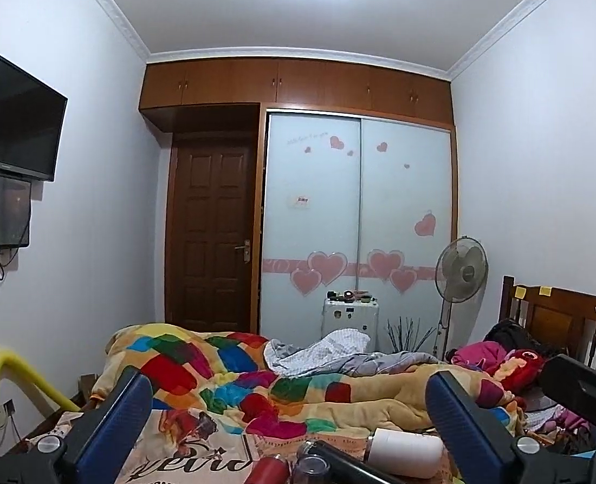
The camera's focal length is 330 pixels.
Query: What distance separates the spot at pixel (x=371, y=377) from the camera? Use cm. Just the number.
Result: 97.1
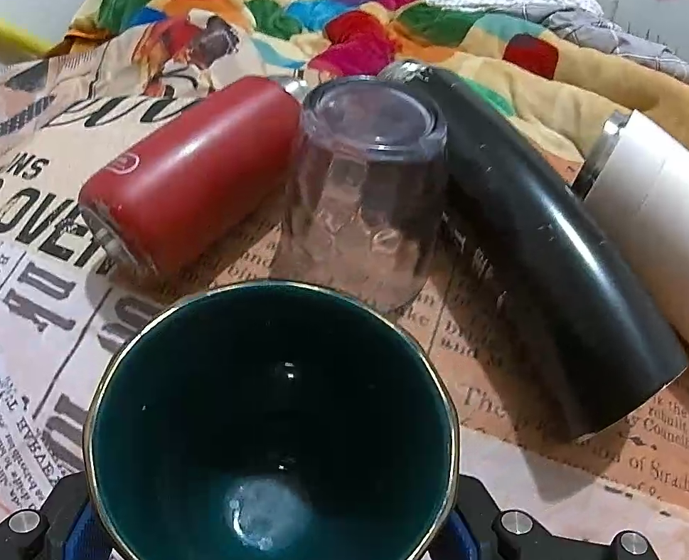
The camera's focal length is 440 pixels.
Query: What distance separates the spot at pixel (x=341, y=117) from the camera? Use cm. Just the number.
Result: 15.0
